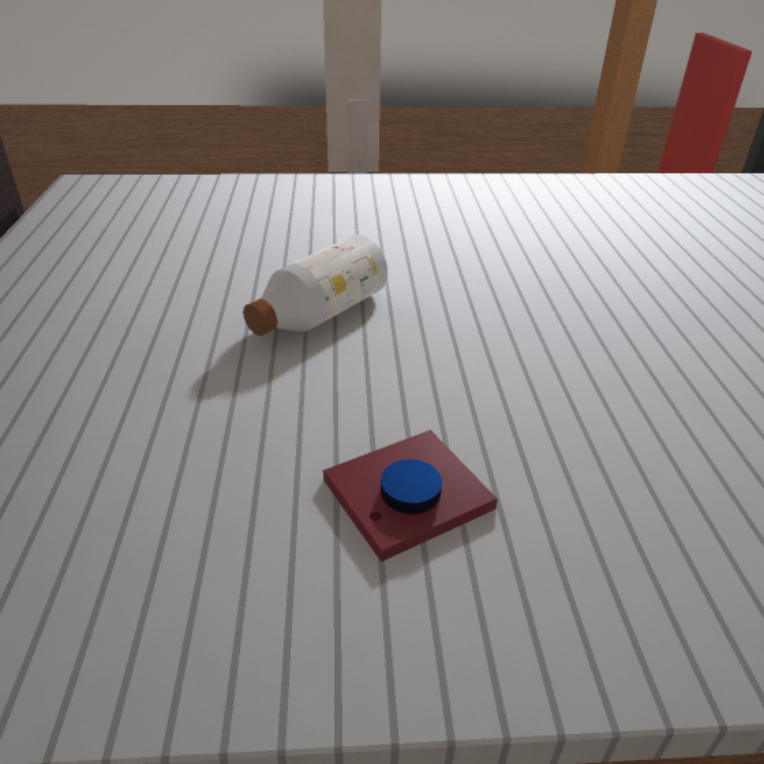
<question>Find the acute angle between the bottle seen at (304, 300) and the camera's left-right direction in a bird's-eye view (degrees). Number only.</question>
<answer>50</answer>
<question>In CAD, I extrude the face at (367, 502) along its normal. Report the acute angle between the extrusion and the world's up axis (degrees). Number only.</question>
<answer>0</answer>
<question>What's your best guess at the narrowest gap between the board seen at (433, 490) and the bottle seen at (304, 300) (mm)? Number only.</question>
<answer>164</answer>
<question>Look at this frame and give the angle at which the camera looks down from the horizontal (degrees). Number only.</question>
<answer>36</answer>
